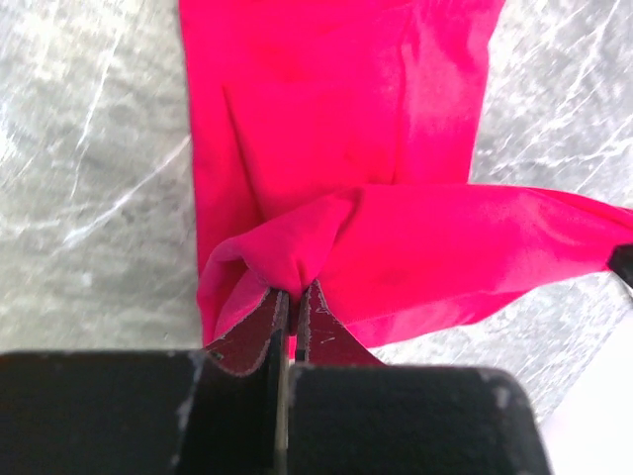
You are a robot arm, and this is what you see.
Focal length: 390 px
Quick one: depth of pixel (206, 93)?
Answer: ~19.4 cm
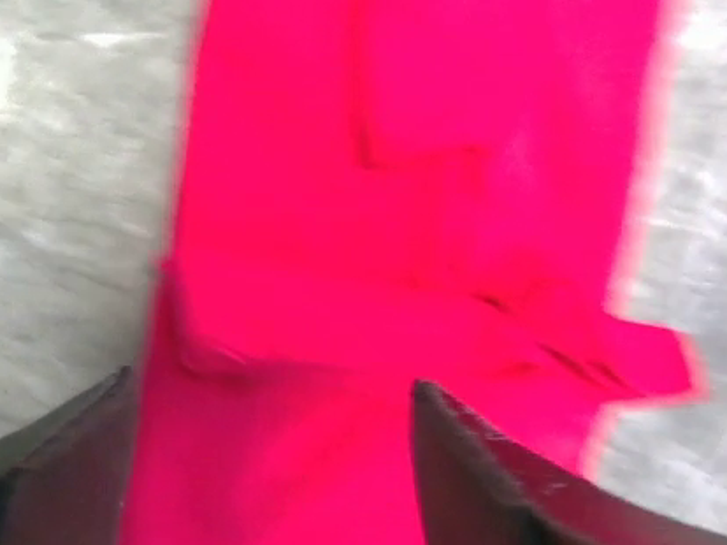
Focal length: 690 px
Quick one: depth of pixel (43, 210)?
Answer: ~20.1 cm
